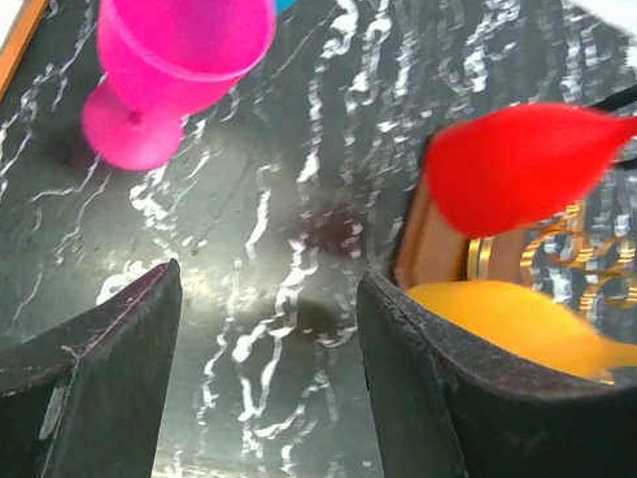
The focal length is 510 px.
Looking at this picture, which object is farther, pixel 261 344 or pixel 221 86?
pixel 261 344

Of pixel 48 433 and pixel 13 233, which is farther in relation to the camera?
pixel 13 233

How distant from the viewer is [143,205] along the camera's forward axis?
36.7 cm

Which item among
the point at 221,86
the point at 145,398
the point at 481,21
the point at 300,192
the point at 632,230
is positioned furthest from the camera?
the point at 632,230

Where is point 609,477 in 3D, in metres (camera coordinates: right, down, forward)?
(0.025, 0.020, 0.046)

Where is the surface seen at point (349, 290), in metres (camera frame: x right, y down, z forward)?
(0.026, 0.044, 0.444)

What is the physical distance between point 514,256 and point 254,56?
376 mm

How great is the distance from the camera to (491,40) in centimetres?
59.0

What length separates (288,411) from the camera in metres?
0.400

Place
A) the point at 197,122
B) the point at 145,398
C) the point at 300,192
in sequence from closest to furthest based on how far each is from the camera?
the point at 145,398, the point at 197,122, the point at 300,192

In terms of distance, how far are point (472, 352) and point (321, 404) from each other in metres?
0.346

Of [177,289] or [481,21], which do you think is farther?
[481,21]

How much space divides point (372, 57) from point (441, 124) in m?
0.099

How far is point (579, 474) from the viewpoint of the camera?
1.99 inches

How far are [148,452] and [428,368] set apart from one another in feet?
0.228

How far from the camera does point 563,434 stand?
5.0 cm

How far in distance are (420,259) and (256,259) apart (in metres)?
0.154

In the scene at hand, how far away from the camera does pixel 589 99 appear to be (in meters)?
0.664

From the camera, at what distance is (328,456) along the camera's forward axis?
1.349 ft

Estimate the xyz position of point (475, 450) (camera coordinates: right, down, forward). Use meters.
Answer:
(0.019, 0.026, 0.066)

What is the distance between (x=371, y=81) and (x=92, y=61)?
25.7 centimetres

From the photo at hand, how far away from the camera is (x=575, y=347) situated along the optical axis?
25.1 centimetres

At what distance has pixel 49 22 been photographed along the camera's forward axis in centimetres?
35.1
